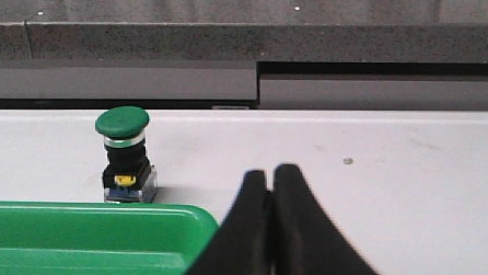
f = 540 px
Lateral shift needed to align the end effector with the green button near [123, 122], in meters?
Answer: 0.109 m to the left.
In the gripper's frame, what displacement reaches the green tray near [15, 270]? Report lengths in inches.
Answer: 6.7 in to the left, then 7.3 in down, then 7.5 in forward.
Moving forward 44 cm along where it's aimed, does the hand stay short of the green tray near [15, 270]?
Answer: No.
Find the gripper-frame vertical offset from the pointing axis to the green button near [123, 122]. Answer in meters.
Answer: 0.108 m down.
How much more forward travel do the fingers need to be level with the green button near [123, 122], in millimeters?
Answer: 251 mm.
